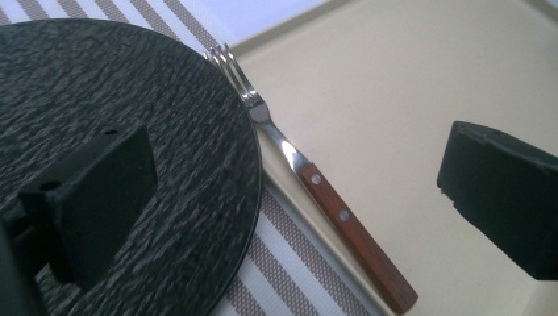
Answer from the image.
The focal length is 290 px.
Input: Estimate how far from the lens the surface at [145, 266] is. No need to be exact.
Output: 14 centimetres
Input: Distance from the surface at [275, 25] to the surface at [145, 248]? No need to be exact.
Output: 19 centimetres
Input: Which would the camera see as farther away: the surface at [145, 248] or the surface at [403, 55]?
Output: the surface at [403, 55]
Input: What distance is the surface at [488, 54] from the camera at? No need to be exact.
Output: 28 centimetres
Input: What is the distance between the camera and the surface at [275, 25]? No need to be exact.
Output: 23 centimetres
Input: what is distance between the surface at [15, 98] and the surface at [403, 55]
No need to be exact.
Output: 29 centimetres
